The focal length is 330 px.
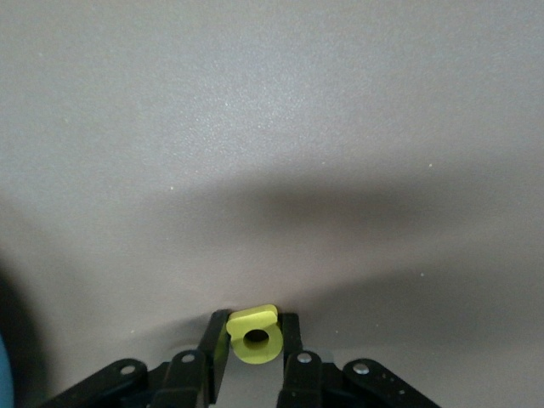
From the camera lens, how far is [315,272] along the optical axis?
0.151 meters

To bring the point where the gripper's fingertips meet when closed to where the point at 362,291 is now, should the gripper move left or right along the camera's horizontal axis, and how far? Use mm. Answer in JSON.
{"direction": "right", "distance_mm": 51}

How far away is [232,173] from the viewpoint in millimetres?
146

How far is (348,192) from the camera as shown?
0.145 meters

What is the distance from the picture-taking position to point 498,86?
5.30 inches

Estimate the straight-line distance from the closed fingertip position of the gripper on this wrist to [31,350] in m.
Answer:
0.113

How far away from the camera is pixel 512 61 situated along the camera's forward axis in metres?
0.133

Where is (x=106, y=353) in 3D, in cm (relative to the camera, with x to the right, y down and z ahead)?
(-8.4, 7.3, 16.3)

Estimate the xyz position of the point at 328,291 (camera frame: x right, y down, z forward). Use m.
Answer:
(0.025, 0.039, 0.153)

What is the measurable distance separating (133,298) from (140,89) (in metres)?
0.097

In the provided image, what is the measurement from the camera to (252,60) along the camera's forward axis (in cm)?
13.8

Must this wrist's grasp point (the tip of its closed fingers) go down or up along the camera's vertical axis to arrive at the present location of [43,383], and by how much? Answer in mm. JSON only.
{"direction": "down", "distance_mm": 28}

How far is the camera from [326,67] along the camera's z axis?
0.450ft

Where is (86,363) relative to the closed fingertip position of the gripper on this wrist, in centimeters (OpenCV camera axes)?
(-8.5, 1.6, 0.1)

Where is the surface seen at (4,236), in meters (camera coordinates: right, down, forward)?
(-0.130, 0.014, 0.157)

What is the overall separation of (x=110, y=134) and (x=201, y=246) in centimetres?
6.4

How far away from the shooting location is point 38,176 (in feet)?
0.497

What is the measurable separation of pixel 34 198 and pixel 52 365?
8.5cm

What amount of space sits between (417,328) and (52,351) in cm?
18.0

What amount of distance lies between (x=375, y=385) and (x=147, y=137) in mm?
131

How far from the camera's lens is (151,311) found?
0.521 feet

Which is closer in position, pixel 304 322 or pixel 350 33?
pixel 350 33

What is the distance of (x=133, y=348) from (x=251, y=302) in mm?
65
